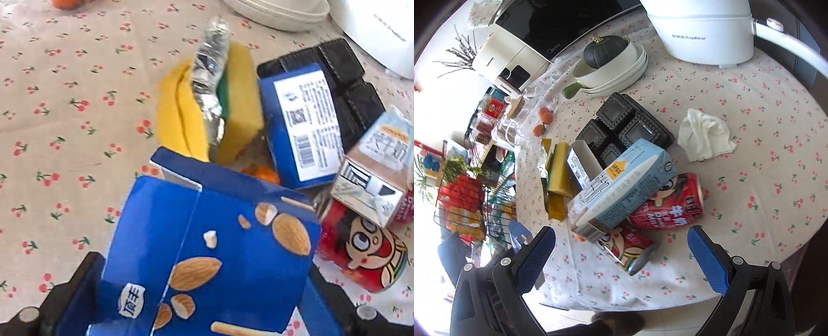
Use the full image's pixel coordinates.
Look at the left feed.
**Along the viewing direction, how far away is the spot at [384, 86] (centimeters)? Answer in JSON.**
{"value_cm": 36.4}

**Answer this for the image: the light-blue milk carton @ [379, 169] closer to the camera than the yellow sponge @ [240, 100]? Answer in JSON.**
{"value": true}

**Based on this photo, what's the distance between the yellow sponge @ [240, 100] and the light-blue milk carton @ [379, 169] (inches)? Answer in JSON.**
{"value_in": 4.0}

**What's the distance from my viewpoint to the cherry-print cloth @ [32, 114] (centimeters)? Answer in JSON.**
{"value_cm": 21.3}

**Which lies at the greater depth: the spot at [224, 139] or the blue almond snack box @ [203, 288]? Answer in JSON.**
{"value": "spot at [224, 139]"}

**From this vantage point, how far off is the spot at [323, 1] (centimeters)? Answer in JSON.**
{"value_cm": 34.8}

